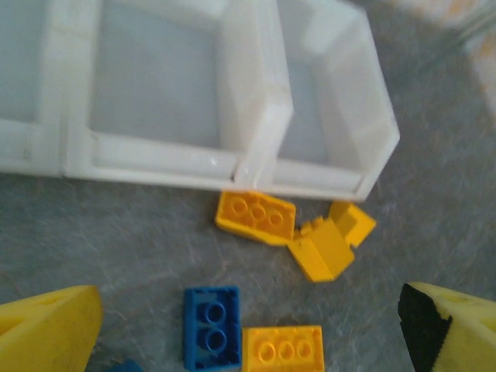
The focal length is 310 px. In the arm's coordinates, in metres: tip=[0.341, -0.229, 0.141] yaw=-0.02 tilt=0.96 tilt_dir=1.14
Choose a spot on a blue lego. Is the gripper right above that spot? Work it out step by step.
Blue lego: pixel (212, 325)
Spot straight below the gripper: (152, 308)
Gap right in the picture ≈ 0.034 m
Gap up in the picture ≈ -0.010 m
Picture right, in the arm's axes = (cos(yaw), sin(yaw)) = (cos(-0.02), sin(-0.02)) = (1.000, -0.020)
Picture up, in the arm's axes = (-sin(yaw), cos(yaw)) = (0.020, 1.000)
Move = gap right × picture right + gap up × picture up = 0.034 × (1.000, -0.020) + (-0.010) × (0.020, 1.000) = (0.034, -0.011) m
Goal = tip + move = (0.341, -0.229) + (0.034, -0.011) = (0.375, -0.240) m
Length of the move = √(0.034² + (-0.011)²) = 0.036 m
Lined up (within 0.02 m)? 0.036 ≥ 0.02, so no
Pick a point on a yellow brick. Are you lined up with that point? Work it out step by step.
Yellow brick: pixel (257, 216)
Spot straight below the gripper: (152, 308)
Gap right in the picture ≈ 0.068 m
Gap up in the picture ≈ 0.066 m
Picture right, in the arm's axes = (cos(yaw), sin(yaw)) = (cos(-0.02), sin(-0.02)) = (1.000, -0.020)
Picture up, in the arm's axes = (-sin(yaw), cos(yaw)) = (0.020, 1.000)
Move = gap right × picture right + gap up × picture up = 0.068 × (1.000, -0.020) + 0.066 × (0.020, 1.000) = (0.069, 0.065) m
Goal = tip + move = (0.341, -0.229) + (0.069, 0.065) = (0.410, -0.164) m
Length of the move = √(0.069² + 0.065²) = 0.095 m
Lined up (within 0.02 m)? 0.095 ≥ 0.02, so no
